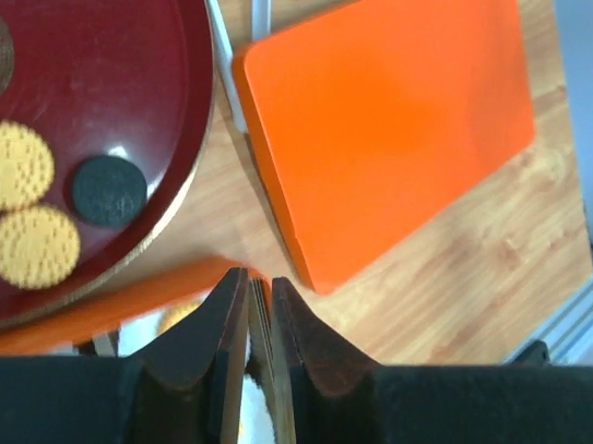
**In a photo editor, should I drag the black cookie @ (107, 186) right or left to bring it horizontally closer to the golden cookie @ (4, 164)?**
left

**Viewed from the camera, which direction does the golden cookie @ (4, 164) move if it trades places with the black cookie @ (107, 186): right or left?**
right

